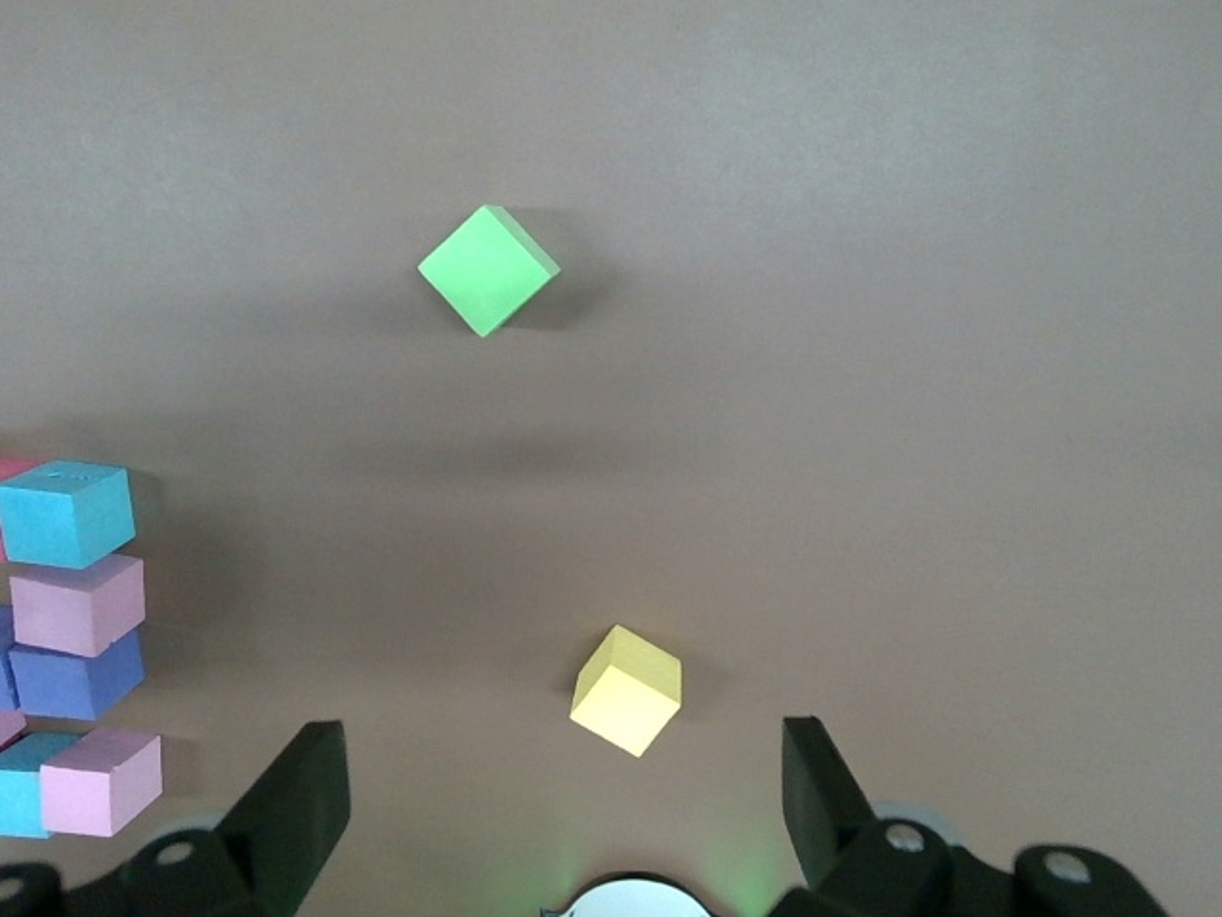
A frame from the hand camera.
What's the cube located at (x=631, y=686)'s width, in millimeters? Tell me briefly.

77 millimeters

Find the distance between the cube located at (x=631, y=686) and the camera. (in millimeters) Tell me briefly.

About 555 millimeters.

